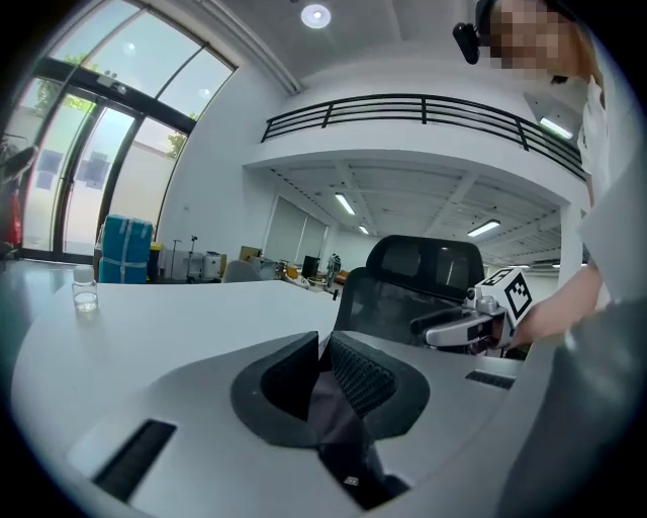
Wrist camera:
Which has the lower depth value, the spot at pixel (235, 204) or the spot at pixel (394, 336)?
spot at pixel (394, 336)
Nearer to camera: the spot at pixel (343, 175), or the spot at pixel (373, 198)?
spot at pixel (343, 175)
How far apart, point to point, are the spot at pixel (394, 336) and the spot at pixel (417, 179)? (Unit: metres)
2.65
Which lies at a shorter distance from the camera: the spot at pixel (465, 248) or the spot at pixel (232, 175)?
spot at pixel (465, 248)
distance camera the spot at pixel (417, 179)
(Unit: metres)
2.14
